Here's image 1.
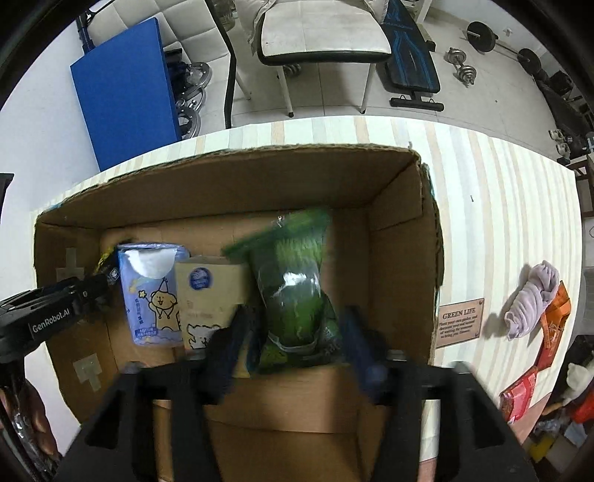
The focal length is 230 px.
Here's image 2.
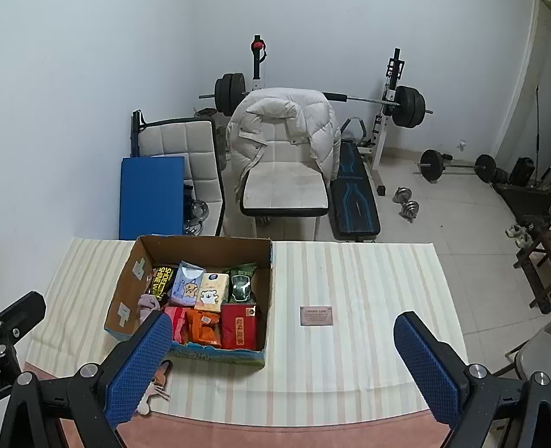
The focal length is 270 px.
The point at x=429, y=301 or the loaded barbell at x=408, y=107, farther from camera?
loaded barbell at x=408, y=107
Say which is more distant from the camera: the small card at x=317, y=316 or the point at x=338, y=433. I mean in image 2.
small card at x=317, y=316
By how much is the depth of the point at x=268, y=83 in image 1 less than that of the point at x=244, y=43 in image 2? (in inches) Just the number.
30.5
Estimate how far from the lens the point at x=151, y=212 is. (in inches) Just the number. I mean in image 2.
40.3
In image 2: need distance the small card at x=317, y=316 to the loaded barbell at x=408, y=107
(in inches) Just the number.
63.6
